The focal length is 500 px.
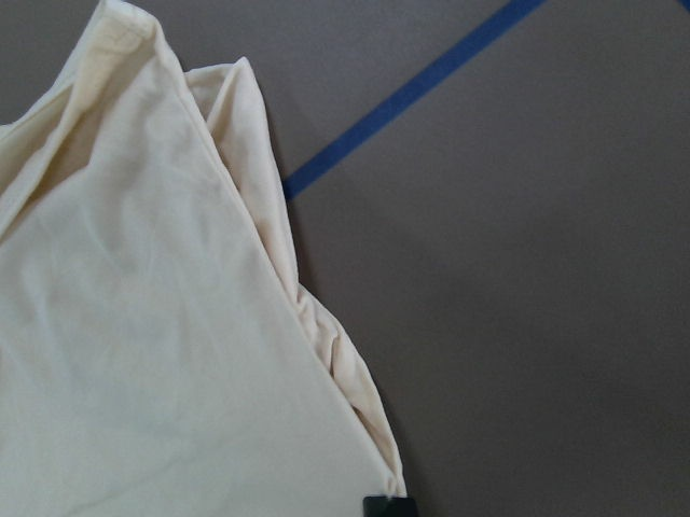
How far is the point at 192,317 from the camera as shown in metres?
0.24

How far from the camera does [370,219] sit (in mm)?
228

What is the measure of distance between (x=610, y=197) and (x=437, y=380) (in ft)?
0.35

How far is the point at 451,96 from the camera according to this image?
22.3cm

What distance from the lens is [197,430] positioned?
0.779 feet

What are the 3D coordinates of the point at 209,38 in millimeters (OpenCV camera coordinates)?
(-69, -111, 253)

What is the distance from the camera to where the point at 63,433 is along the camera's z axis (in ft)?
0.83

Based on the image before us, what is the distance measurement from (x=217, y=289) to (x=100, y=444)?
0.10m

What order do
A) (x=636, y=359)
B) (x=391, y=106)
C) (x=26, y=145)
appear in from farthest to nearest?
1. (x=26, y=145)
2. (x=391, y=106)
3. (x=636, y=359)

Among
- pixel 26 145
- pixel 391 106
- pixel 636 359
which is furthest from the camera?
pixel 26 145

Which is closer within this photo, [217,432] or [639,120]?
[639,120]

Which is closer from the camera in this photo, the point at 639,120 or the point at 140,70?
the point at 639,120

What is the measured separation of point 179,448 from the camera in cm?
24.1

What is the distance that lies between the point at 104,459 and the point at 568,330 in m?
0.23

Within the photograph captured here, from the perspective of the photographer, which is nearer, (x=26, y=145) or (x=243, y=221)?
(x=243, y=221)

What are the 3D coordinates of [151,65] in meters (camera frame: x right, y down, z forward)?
(-0.096, -0.095, 0.246)

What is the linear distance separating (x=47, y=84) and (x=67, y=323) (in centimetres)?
13.3

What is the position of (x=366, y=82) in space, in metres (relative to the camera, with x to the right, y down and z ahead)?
(0.009, -0.082, 0.233)

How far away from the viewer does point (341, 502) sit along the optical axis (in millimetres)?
214

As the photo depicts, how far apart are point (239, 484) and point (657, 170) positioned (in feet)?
0.75

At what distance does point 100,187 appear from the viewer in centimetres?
24.8

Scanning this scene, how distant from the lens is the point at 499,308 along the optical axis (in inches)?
8.38

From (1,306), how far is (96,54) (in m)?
0.14
